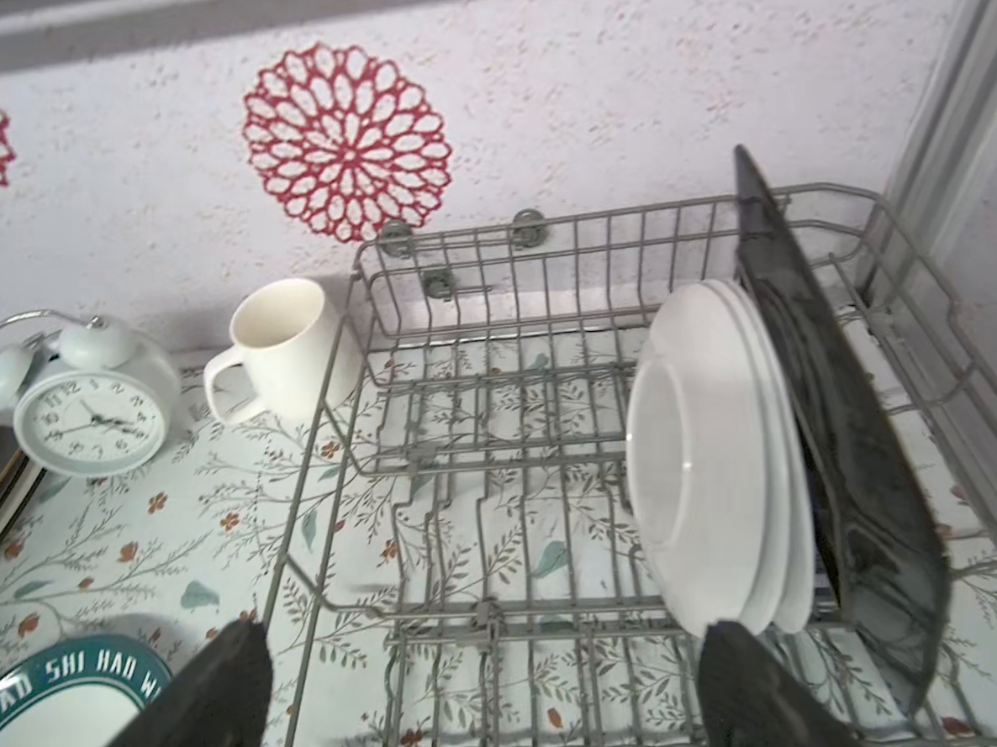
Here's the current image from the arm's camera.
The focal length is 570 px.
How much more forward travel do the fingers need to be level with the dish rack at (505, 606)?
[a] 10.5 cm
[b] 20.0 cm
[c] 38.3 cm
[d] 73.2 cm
[b]

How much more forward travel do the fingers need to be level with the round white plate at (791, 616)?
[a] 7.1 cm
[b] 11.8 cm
[b]

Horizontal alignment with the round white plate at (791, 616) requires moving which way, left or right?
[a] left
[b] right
[b]

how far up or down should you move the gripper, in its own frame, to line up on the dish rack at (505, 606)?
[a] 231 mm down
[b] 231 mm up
[a]

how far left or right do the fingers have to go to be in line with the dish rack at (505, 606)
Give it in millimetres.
11 mm to the right

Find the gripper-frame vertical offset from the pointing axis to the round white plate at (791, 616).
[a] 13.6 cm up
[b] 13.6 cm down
[b]

